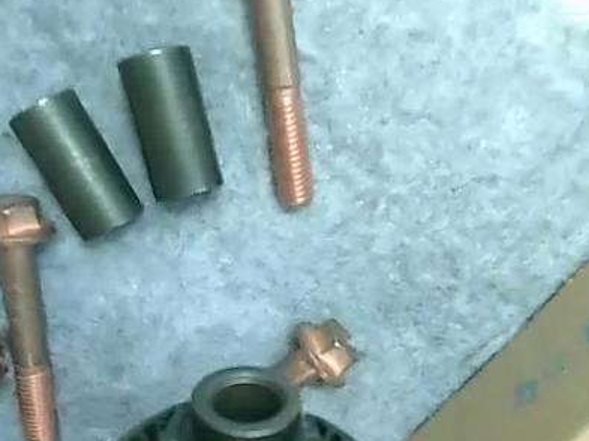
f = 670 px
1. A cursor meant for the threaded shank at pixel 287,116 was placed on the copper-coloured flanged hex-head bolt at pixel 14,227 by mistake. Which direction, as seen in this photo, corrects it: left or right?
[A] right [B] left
[A]
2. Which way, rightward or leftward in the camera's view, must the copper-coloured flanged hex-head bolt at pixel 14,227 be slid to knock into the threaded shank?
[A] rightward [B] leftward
[A]
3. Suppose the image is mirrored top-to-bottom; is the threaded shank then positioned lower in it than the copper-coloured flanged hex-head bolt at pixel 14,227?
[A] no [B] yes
[B]
